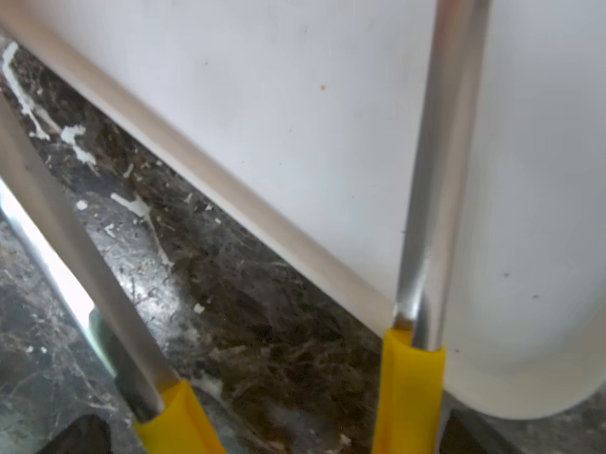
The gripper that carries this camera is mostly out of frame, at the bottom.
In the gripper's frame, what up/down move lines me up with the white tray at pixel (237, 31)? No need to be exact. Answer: Shift 9 cm up.
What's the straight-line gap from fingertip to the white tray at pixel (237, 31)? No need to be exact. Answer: Distance is 11 cm.
